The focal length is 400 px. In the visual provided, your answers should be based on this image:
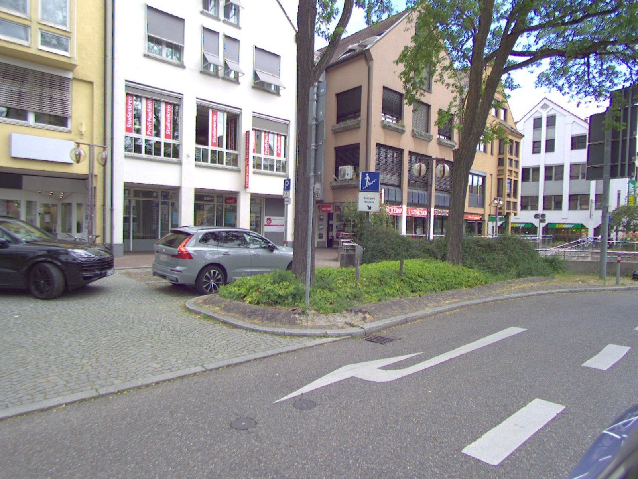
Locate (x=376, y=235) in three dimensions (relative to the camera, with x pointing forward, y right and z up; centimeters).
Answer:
(1486, 211, 14)

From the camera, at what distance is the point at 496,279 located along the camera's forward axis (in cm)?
1168

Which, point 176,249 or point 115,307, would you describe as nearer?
point 115,307

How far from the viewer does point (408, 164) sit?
25.4m

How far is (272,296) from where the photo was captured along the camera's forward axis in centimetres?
724

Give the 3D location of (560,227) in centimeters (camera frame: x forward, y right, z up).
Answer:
(5686, 3338, 164)

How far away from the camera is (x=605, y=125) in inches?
496

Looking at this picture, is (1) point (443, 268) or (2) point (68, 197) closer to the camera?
(1) point (443, 268)

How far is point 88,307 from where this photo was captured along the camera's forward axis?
25.6ft

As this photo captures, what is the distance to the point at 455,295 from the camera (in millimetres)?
8919

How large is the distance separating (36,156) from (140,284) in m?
7.42

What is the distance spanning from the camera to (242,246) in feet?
33.9

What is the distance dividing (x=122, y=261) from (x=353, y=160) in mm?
14579

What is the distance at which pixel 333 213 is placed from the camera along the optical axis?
2800 cm

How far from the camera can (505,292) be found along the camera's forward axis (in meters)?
10.0

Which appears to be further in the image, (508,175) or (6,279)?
(508,175)

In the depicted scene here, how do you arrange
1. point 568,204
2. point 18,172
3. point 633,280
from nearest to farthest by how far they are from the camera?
point 633,280, point 18,172, point 568,204

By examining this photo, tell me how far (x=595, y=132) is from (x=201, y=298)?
1469cm

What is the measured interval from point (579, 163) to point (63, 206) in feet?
165

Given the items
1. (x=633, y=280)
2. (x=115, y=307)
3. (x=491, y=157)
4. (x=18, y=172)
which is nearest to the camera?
(x=115, y=307)

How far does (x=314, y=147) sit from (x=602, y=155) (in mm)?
12728

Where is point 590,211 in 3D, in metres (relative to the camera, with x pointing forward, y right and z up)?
(45.49, 30.01, 3.00)

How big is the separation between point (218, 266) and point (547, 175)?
49.1 metres
